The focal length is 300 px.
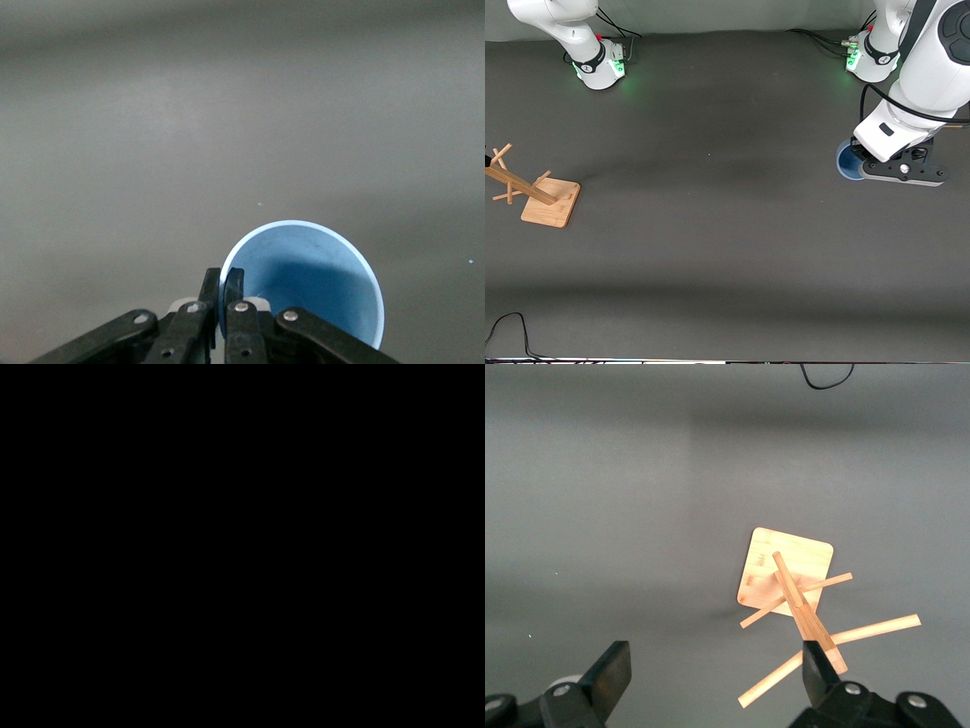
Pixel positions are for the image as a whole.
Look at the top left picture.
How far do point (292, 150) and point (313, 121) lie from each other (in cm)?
6.4

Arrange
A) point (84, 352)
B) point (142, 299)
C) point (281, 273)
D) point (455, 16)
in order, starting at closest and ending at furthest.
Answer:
point (84, 352), point (281, 273), point (455, 16), point (142, 299)

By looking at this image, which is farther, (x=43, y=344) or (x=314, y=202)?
(x=43, y=344)

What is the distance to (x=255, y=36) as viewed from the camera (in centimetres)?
52.9

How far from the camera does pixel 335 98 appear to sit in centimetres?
53.3

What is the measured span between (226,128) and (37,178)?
39.1 centimetres

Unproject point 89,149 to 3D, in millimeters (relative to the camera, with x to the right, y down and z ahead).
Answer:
(-295, -62, 575)

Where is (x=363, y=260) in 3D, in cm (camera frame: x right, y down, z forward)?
(6.0, 4.0, 14.8)

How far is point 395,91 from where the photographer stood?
52.5 cm

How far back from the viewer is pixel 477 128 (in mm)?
523

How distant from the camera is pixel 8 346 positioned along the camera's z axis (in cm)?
64.6

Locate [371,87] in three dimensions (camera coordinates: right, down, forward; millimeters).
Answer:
(228, -167, 527)

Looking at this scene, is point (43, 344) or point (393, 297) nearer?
point (393, 297)

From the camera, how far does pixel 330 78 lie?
20.84 inches

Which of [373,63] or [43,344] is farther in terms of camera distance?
[43,344]

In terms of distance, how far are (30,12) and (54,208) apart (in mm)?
366

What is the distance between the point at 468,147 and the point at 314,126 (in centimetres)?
27.7

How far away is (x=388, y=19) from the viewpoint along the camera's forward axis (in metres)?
0.510

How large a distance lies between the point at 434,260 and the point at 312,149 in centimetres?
31.6

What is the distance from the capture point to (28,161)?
58.6 cm

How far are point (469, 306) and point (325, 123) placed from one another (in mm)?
450

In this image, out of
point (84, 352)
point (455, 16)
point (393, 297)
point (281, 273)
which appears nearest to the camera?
point (84, 352)

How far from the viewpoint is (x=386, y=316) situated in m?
0.578
